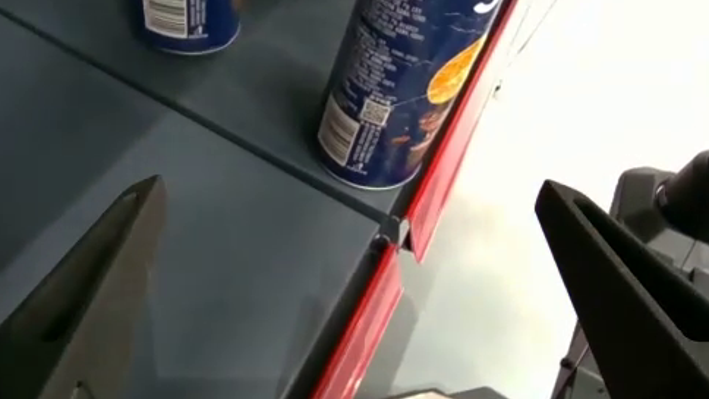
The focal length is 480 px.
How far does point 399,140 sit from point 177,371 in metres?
0.145

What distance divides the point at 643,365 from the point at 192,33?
10.47 inches

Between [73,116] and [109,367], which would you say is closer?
[109,367]

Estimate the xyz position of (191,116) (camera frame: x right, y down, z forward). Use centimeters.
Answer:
(-9.2, -4.7, 26.8)

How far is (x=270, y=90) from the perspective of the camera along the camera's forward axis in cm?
29.2

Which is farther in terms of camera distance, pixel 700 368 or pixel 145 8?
pixel 145 8

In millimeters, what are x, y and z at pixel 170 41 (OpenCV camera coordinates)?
(-107, -91, 277)

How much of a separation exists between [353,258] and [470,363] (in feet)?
2.972

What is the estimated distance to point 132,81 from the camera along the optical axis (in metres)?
0.269

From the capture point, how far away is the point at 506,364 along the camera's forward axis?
40.78 inches

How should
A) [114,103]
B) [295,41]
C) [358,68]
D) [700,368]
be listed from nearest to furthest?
[700,368] < [358,68] < [114,103] < [295,41]

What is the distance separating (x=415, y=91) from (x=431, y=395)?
913mm

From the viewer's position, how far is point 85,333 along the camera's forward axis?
0.254ft

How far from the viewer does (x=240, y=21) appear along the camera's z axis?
1.053 ft

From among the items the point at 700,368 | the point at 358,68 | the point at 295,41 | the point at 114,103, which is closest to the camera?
the point at 700,368

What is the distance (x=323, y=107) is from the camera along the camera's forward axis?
26.9 cm

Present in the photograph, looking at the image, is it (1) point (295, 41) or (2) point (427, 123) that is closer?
(2) point (427, 123)

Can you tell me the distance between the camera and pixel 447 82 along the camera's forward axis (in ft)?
0.709

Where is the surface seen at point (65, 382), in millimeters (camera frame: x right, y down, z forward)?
(-45, 28, 71)

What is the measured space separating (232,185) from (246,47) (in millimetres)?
108

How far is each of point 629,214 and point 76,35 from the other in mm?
579

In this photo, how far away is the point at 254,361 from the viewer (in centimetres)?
20.0

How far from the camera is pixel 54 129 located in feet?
0.785
